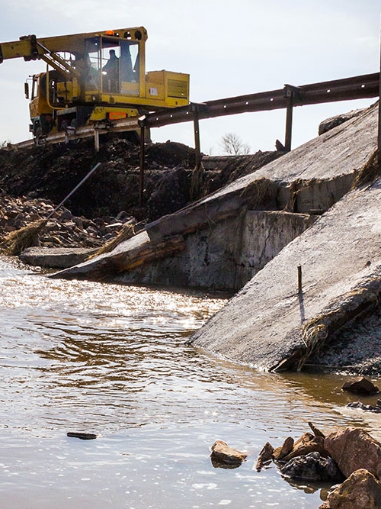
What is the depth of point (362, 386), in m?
4.46
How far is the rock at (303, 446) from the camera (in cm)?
325.0
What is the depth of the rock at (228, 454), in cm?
325.0
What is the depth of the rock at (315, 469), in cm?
311.9
